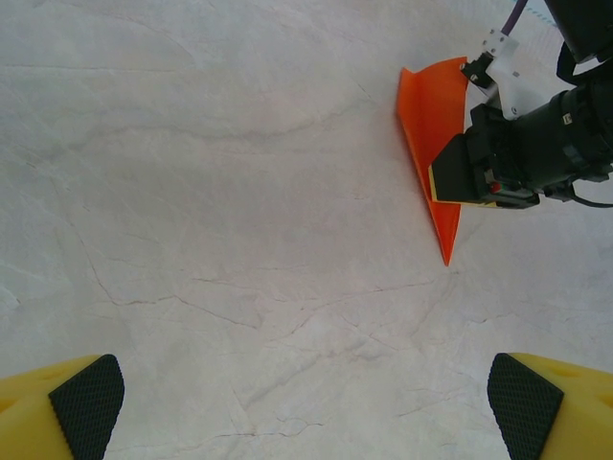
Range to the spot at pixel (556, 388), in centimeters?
about 7 cm
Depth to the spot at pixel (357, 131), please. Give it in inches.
about 14 in
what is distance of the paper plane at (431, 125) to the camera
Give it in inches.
about 14 in
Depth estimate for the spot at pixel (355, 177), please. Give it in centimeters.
about 33 cm
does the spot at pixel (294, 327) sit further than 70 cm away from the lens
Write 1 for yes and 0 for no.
0
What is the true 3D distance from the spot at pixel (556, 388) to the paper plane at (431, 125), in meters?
about 0.33 m
